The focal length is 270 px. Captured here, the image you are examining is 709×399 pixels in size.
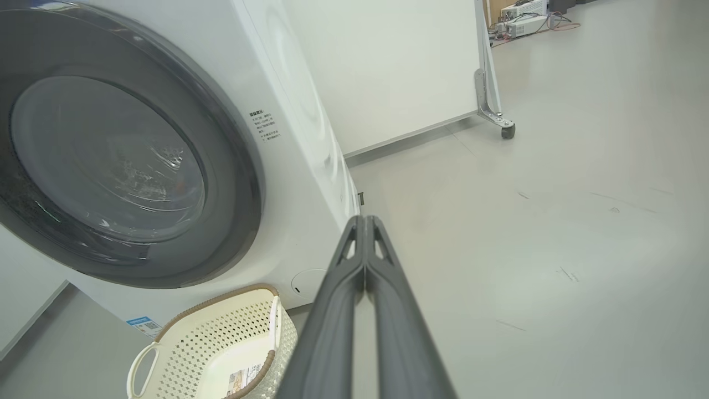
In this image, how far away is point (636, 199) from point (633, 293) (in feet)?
0.877

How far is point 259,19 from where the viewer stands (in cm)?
38.4

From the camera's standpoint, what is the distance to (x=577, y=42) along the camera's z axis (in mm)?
1495

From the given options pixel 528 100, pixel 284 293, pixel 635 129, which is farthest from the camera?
pixel 528 100

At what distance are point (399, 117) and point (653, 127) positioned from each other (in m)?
0.776

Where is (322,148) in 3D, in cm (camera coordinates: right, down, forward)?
(-6.4, -10.4, 56.8)

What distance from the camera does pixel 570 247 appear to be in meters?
0.556

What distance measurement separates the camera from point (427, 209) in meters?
0.796

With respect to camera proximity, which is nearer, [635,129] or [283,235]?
[283,235]

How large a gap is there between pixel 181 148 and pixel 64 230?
289 mm

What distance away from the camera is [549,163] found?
2.564ft

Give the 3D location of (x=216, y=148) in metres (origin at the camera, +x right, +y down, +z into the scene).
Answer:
(-0.191, -0.070, 0.378)

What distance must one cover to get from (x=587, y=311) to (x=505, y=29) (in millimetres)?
2332

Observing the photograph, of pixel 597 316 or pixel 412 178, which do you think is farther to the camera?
pixel 412 178

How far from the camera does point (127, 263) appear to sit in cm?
49.3

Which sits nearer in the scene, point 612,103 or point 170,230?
point 170,230

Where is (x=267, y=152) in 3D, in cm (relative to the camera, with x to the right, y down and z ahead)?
(-13.0, -7.1, 41.3)

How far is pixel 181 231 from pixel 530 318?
2.110ft

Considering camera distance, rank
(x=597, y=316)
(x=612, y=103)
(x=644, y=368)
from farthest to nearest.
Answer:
(x=612, y=103) > (x=597, y=316) > (x=644, y=368)

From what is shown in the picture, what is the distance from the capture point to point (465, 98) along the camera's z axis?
3.469 ft

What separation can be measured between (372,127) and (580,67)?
1053 millimetres

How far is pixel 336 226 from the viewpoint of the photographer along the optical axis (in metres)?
0.505

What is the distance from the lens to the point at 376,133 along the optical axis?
1.086 meters
